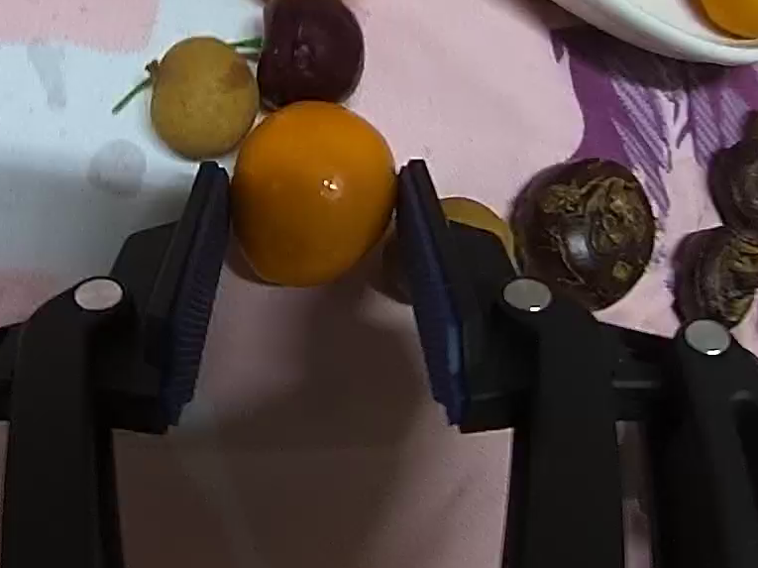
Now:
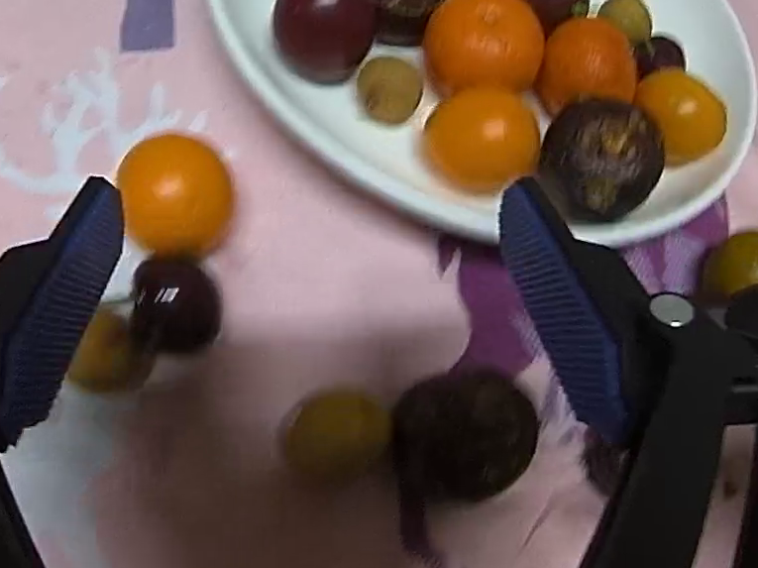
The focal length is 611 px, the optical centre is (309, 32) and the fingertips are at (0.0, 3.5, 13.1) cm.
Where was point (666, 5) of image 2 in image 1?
out of view
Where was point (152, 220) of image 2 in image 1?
out of view
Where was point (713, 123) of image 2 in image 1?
out of view
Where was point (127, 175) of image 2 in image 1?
out of view
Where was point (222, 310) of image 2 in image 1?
[366, 54]
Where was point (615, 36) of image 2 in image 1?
out of view
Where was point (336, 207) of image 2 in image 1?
out of view
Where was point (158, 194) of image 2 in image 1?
out of view
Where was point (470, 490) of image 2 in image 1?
[604, 289]
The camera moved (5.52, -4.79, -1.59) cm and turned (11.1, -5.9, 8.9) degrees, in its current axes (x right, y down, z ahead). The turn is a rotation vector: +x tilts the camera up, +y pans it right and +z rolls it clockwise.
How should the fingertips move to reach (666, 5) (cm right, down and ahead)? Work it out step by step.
Same point in image 1: out of view, so can't triangulate
Estimated depth ~ 28.3 cm
Right of the camera ~ 18.8 cm
Down from the camera ~ -1.4 cm
Offset = (right, down, depth) - fingertips = (18.8, -1.4, 28.3) - (0.0, 3.5, 13.1) = (18.8, -4.9, 15.2) cm
Between the fingers? no
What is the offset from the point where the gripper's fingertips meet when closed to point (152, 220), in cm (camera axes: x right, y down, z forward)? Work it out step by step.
Same point in image 1: out of view, so can't triangulate
Estimated depth ~ 16.4 cm
Right of the camera ~ -4.5 cm
Down from the camera ~ 5.4 cm
Offset = (right, down, depth) - fingertips = (-4.5, 5.4, 16.4) - (0.0, 3.5, 13.1) = (-4.5, 1.9, 3.3) cm
Between the fingers? no
